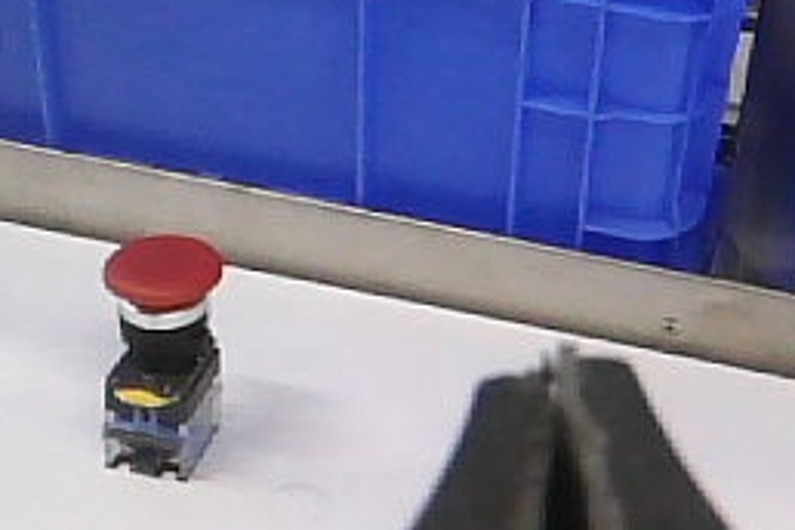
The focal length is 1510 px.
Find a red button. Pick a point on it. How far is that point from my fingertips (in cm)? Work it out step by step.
Where the fingertips would meet: at (568, 482), depth ~ 11.7 cm
Red button: at (158, 272), depth ~ 49.5 cm
Forward = object depth - fingertip depth = 49.5 - 11.7 = 37.8 cm
Right of the fingertips ~ -12.4 cm
Down from the fingertips ~ 3.5 cm
Total distance = sqrt(forward**2 + right**2 + down**2) = sqrt(37.8**2 + (-12.4)**2 + 3.5**2) = 39.9 cm
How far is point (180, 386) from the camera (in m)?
0.503
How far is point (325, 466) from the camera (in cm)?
52.9
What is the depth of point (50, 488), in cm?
50.7
